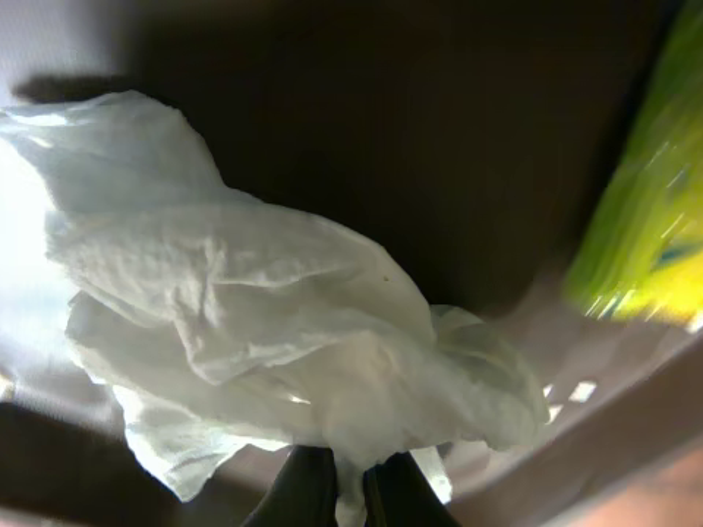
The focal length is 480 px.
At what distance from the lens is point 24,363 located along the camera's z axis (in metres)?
0.083

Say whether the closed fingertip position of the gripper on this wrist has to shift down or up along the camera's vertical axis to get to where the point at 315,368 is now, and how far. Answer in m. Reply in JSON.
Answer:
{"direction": "up", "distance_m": 0.017}

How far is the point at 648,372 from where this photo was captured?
12.2 centimetres

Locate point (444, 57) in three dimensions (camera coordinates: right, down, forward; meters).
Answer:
(0.013, -0.030, 0.068)

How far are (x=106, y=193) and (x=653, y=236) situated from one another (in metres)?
0.088

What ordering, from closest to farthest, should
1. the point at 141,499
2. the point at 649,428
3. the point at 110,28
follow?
the point at 110,28, the point at 141,499, the point at 649,428

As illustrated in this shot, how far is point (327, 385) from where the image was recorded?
0.076 m

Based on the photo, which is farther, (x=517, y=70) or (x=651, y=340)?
(x=651, y=340)

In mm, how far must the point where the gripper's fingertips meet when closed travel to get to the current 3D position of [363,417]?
21

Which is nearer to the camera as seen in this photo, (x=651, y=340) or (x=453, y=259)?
(x=453, y=259)

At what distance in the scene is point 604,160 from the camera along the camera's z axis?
0.083 metres

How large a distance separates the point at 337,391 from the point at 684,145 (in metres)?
0.068

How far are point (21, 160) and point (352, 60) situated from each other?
1.85 inches

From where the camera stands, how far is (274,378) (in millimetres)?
75

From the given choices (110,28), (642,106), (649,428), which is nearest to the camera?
(110,28)

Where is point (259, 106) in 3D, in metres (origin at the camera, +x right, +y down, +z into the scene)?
(-0.013, -0.022, 0.067)

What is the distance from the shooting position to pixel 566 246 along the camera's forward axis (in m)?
0.093

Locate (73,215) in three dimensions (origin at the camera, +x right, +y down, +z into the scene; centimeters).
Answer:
(-4.0, -0.7, 6.7)

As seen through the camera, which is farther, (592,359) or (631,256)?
(592,359)

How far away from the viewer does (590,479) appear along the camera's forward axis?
127mm

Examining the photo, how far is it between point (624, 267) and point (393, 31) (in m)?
0.057

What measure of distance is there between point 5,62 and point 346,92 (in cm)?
4.3

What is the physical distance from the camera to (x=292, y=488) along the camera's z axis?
63 mm

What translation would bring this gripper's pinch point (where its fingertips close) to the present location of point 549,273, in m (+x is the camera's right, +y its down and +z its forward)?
(0.042, -0.032, 0.001)

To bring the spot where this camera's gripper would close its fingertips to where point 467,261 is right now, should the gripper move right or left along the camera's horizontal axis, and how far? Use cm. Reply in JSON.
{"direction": "right", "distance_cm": 2.4}

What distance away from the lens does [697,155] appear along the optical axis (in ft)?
0.247
